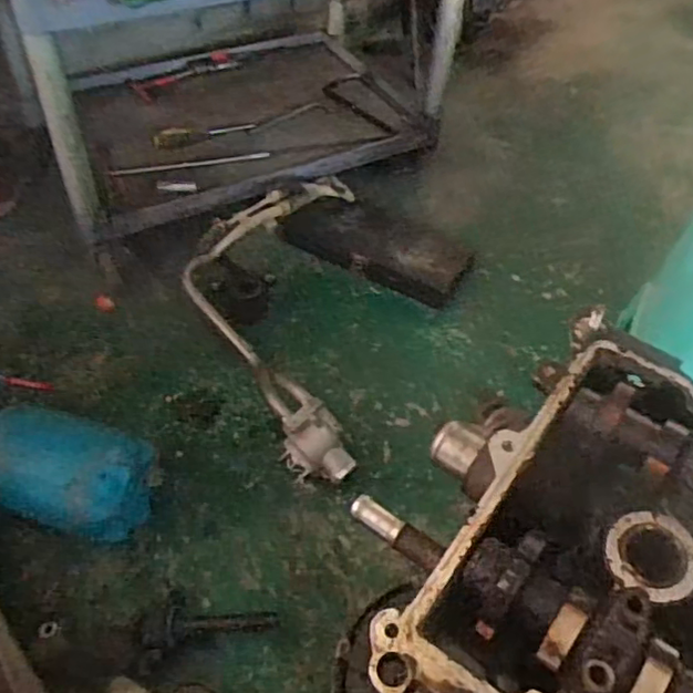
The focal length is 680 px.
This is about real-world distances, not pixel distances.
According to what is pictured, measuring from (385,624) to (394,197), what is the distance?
1.052m

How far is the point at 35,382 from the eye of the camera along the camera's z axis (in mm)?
1032

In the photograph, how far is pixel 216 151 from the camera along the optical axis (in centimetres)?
118.3

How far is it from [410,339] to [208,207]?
0.390 m

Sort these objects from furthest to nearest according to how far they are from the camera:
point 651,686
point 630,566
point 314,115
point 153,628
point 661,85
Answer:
1. point 661,85
2. point 314,115
3. point 153,628
4. point 630,566
5. point 651,686

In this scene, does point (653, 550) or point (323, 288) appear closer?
point (653, 550)

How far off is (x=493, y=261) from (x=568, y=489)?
931 mm

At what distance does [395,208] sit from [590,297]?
0.382 metres

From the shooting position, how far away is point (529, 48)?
5.426ft

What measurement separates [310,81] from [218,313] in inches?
27.14

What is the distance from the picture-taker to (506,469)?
34.0 cm

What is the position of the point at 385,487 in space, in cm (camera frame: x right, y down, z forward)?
(5.4, 19.4, 93.9)

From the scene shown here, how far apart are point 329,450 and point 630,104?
3.972 feet

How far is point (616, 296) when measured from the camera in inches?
46.94

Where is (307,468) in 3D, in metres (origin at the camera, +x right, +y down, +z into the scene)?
(-0.051, 0.158, 0.883)

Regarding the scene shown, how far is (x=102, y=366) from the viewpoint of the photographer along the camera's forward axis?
1064 millimetres

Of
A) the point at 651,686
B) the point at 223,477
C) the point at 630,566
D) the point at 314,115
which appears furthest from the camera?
the point at 314,115

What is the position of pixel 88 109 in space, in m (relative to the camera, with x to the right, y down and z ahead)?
(-0.497, -0.457, 1.315)

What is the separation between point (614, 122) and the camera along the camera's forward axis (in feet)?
5.121

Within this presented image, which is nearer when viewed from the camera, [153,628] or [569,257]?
[153,628]

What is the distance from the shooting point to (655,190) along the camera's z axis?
137.9 cm

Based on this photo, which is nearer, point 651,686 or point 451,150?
point 651,686

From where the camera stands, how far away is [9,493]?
79.4 centimetres
